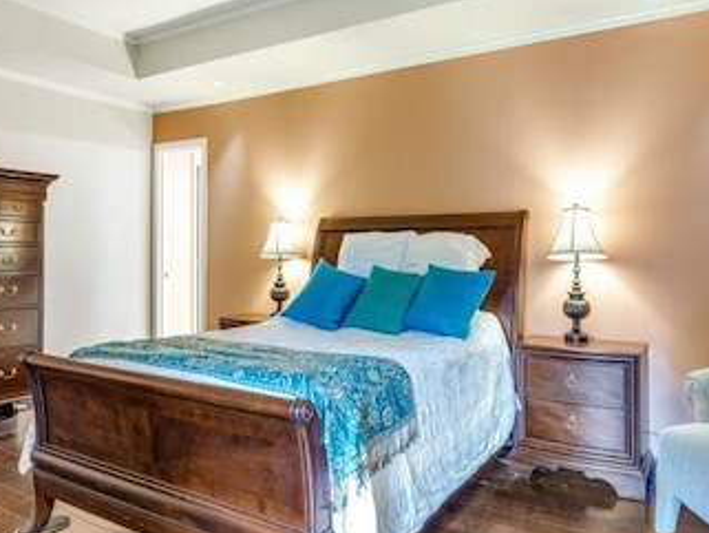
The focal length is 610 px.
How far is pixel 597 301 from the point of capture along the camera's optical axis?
11.4 ft

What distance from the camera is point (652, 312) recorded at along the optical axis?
3.32m

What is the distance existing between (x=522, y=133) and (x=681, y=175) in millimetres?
917

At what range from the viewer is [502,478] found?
3.29 m

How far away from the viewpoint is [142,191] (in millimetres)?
5460

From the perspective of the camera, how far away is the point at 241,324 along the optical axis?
4308 mm

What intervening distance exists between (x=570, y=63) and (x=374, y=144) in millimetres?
1391

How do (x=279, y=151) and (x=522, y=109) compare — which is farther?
(x=279, y=151)

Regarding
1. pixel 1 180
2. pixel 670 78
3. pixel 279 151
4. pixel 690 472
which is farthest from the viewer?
pixel 279 151

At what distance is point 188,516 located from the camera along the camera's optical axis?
2.13m

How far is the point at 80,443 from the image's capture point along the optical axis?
8.11 ft

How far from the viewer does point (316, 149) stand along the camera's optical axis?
4556mm

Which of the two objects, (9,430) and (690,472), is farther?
(9,430)

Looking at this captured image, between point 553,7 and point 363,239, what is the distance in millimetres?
1764

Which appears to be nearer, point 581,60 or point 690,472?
point 690,472

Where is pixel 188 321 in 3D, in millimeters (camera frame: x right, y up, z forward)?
(-1596, -529, 5898)

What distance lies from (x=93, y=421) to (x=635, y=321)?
2.77 metres

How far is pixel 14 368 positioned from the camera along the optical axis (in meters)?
3.97

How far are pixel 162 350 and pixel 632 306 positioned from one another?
249 cm

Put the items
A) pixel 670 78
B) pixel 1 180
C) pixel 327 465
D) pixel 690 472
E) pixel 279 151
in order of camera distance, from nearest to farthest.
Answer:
1. pixel 327 465
2. pixel 690 472
3. pixel 670 78
4. pixel 1 180
5. pixel 279 151

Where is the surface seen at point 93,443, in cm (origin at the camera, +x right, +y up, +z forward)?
(-103, -70, 242)

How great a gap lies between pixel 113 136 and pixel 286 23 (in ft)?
7.26

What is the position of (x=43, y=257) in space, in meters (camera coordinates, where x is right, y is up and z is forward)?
(-2.16, 0.06, 4.23)
